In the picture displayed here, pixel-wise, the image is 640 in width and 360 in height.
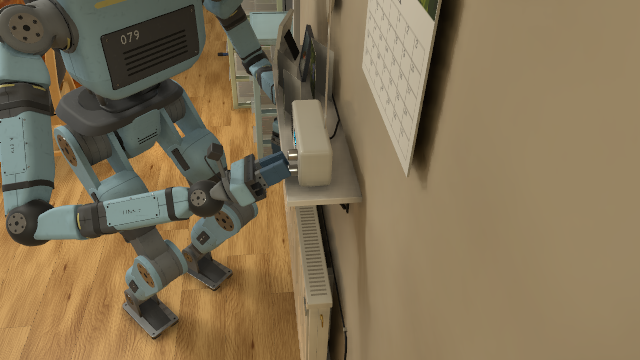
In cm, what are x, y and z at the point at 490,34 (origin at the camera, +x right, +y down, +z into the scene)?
(14.2, -12.1, 41.4)

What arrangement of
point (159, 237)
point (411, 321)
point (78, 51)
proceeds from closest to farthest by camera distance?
point (411, 321), point (78, 51), point (159, 237)

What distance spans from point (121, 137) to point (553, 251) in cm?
146.4

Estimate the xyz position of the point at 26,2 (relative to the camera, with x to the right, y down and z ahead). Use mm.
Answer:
(-712, -431, 1210)

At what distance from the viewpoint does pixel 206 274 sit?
2172 mm

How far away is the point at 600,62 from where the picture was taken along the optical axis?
11.16 inches

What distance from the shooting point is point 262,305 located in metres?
2.105

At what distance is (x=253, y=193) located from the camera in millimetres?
970

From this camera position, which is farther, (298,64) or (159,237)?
(159,237)

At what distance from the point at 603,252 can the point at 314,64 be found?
3.199ft

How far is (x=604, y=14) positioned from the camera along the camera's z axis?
0.912 ft

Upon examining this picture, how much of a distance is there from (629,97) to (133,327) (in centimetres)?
206.6

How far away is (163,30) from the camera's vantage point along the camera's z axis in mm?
1316

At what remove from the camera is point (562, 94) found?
32.1 cm

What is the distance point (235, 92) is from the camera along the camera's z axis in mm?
3221

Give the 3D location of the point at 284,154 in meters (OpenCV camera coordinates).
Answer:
(-0.077, -0.055, 1.084)

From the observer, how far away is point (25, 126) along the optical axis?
1061mm

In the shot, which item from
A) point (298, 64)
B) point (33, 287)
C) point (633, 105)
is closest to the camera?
point (633, 105)

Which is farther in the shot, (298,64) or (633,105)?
(298,64)

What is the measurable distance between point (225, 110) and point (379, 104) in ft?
8.807

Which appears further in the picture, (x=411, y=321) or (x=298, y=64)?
(x=298, y=64)

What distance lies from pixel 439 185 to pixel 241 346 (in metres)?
1.603

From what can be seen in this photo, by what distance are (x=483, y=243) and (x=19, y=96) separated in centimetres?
102.9
